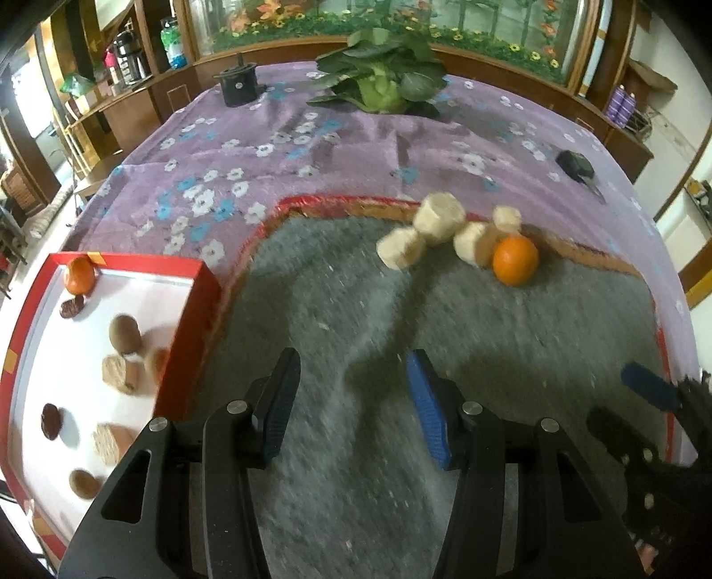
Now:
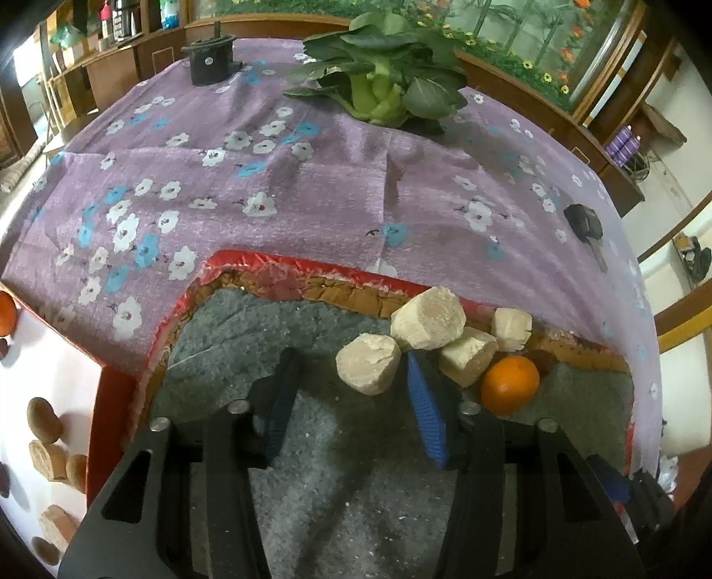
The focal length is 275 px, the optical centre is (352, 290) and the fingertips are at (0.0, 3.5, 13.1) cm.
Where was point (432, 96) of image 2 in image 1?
[420, 84]
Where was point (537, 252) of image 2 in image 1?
[528, 183]
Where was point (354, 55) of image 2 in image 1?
[356, 64]
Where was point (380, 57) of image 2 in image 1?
[376, 63]
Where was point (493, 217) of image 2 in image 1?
[484, 162]
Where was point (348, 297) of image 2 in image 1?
[381, 212]
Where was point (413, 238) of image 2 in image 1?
[422, 177]
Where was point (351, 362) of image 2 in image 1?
[386, 244]
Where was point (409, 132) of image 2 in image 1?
[410, 115]
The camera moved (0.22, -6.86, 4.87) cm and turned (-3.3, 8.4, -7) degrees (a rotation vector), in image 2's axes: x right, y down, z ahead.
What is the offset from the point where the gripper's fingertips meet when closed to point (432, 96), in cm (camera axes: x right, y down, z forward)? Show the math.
Match in image 1: (420, 84)
Lens distortion: too large to triangulate
Depth ≈ 17.2 cm
Right of the camera ≈ 6.3 cm
Down from the camera ≈ -15.5 cm
Offset = (right, down, depth) - fingertips = (6.3, -15.5, 17.2) - (0.0, 3.5, 13.1) = (6.3, -19.0, 4.1) cm
Between the fingers? no
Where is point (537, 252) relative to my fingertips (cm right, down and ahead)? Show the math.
Match in image 1: (528, 183)
Lens distortion: too large to triangulate
Depth ≈ 18.3 cm
Right of the camera ≈ 14.8 cm
Down from the camera ≈ -3.1 cm
Offset = (right, down, depth) - fingertips = (14.8, -3.1, 18.3) - (0.0, 3.5, 13.1) = (14.8, -6.6, 5.2) cm
Between the fingers? no
